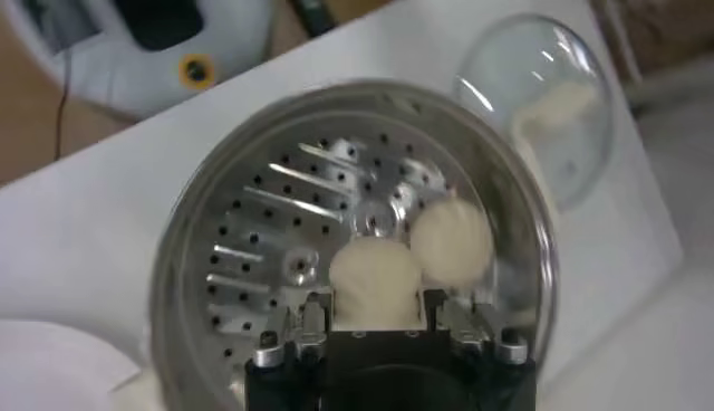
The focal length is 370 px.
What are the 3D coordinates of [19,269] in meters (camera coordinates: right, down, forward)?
(-0.342, 0.057, 0.366)

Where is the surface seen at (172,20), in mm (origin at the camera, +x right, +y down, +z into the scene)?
(-425, -434, 825)

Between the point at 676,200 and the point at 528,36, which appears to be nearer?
the point at 528,36

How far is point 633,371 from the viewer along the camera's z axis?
559mm

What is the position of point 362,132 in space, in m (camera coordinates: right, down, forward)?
(0.002, -0.068, 0.316)

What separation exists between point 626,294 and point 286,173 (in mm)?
605

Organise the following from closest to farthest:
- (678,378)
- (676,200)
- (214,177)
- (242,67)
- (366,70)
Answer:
(214,177) < (366,70) < (678,378) < (676,200) < (242,67)

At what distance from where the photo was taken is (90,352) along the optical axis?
37.5cm

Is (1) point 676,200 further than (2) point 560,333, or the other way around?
(1) point 676,200

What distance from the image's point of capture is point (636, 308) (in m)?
0.604

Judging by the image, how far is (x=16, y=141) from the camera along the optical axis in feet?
3.145

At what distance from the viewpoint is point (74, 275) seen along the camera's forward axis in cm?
37.9

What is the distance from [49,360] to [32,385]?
2.8 cm

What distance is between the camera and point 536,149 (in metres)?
0.544

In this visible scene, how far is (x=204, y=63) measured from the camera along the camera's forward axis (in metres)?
0.863

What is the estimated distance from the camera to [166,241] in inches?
9.49

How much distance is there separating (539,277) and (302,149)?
220 mm

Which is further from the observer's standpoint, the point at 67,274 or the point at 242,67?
the point at 242,67

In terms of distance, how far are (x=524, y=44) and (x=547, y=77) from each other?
6.1 cm

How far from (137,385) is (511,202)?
1.364ft

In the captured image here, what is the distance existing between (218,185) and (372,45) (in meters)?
0.300

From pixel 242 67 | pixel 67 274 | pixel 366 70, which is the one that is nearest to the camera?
pixel 67 274

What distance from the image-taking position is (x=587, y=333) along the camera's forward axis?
577mm
